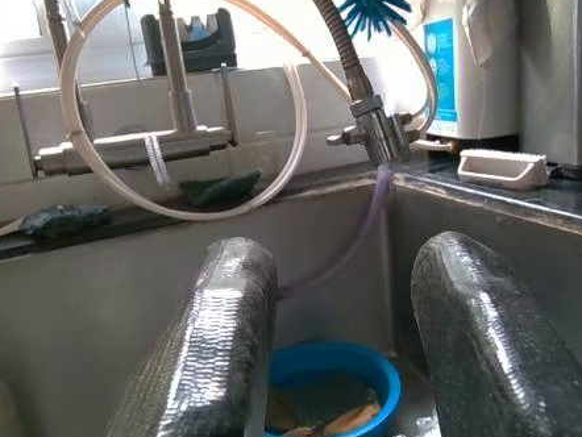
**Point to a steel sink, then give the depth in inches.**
[82, 315], 19 inches

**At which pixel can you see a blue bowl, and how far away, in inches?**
[331, 399], 20 inches

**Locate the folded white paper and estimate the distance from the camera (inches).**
not in this picture

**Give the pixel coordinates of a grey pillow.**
not in frame

